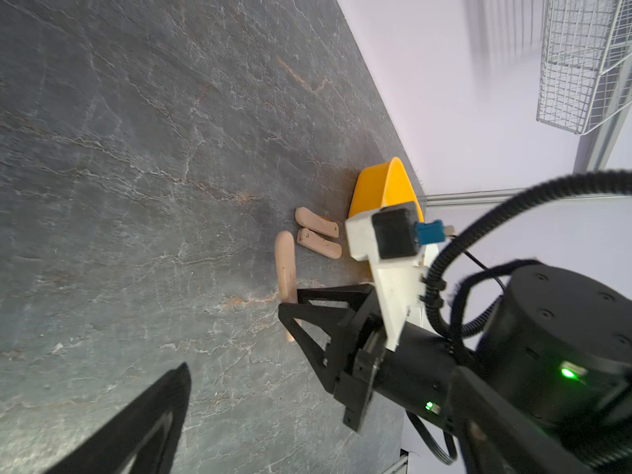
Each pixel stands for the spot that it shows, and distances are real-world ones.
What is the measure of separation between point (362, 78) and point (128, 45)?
16.17 inches

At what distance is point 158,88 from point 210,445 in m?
0.30

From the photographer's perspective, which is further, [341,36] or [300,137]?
[341,36]

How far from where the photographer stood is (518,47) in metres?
0.48

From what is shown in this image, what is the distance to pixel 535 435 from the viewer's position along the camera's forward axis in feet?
0.22

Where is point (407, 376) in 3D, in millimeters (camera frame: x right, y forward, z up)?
(61, 181, -87)

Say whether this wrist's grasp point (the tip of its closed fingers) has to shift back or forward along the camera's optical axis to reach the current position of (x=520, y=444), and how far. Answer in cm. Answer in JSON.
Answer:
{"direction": "back", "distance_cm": 3.1}

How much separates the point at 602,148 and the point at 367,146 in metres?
0.54

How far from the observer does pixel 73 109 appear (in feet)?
0.55

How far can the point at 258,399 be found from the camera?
0.970 ft

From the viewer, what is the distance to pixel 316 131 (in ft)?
1.24

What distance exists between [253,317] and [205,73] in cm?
22.9

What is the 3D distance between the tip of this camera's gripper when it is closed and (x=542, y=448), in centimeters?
6.3

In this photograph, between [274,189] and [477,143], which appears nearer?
[274,189]

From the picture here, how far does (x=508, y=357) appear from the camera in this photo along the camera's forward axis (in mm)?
136

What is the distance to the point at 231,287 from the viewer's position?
0.27m

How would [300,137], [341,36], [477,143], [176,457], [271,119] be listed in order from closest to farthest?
[176,457], [271,119], [300,137], [341,36], [477,143]

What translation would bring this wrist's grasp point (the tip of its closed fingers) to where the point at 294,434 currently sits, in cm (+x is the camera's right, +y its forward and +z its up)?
(-2.7, 25.1, -19.0)

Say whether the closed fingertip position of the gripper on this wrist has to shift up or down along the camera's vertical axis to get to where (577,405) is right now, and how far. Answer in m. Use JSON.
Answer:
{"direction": "down", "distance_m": 0.021}

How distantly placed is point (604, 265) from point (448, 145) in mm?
469

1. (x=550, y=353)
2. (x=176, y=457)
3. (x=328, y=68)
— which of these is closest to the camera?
(x=550, y=353)

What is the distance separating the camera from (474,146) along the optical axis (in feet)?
2.31

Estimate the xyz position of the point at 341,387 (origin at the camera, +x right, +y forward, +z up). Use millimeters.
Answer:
(17, 187, -98)

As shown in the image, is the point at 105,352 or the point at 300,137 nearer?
the point at 105,352

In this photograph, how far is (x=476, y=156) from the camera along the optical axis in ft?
2.40

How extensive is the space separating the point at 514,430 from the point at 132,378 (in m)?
0.23

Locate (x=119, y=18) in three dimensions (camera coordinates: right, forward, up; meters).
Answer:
(-0.140, 0.185, 0.146)
